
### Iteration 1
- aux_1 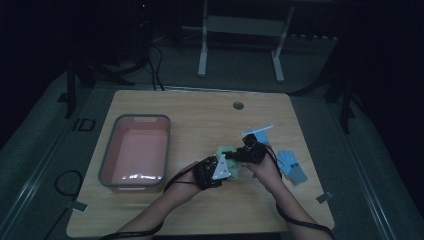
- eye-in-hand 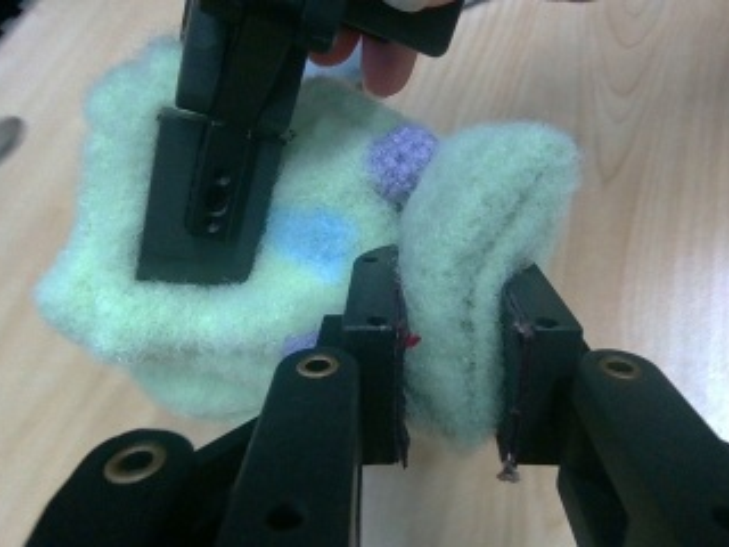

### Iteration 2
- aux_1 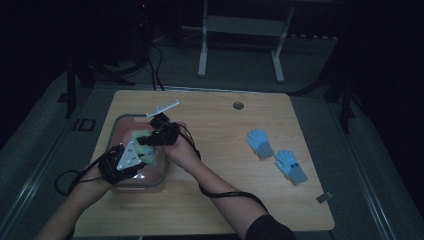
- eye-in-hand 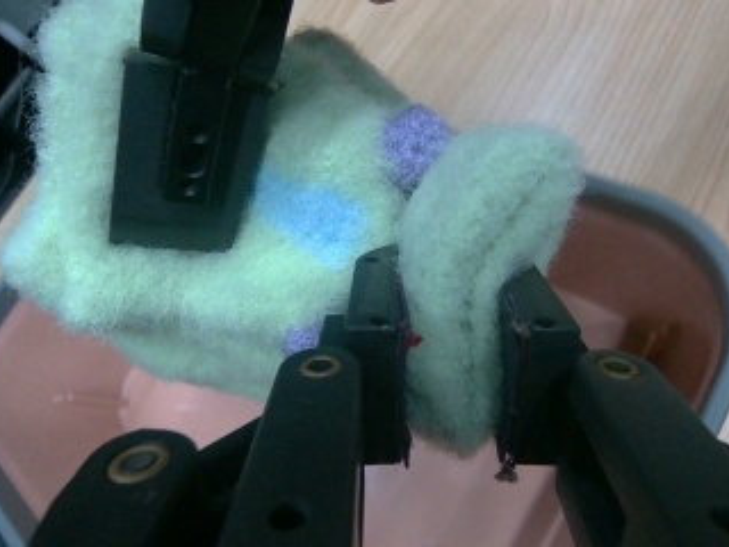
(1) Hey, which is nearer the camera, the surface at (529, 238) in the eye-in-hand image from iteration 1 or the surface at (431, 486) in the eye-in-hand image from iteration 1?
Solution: the surface at (529, 238) in the eye-in-hand image from iteration 1
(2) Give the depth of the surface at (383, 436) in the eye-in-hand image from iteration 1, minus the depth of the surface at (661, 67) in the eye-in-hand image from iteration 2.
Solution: -158 mm
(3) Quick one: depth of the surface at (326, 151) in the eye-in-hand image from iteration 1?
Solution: 117 mm
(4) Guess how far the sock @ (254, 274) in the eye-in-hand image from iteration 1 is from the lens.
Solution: 111 mm
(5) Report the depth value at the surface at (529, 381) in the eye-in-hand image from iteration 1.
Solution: 75 mm
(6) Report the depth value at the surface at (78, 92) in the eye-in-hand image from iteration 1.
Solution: 351 mm
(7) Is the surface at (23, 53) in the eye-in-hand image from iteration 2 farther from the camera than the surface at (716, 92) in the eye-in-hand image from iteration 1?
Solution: yes
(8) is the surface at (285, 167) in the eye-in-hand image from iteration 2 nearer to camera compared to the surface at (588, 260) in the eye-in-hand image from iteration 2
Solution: yes
